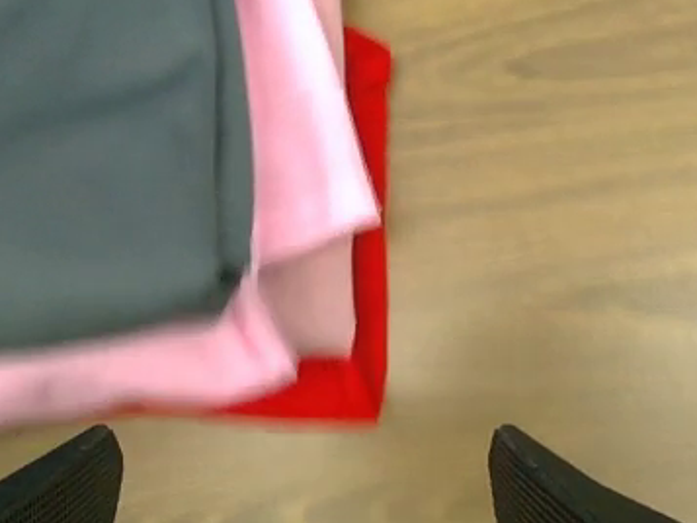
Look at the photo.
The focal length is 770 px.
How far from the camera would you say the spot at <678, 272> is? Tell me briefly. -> It's about 29.3 cm away.
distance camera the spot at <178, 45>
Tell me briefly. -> It's roughly 24.7 cm from the lens.
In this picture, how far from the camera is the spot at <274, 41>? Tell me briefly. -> It's about 27.3 cm away.
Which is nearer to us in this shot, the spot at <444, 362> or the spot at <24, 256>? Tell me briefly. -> It's the spot at <24, 256>.
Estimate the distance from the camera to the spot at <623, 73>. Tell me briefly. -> I'd estimate 30.7 cm.
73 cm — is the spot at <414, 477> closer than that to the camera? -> yes
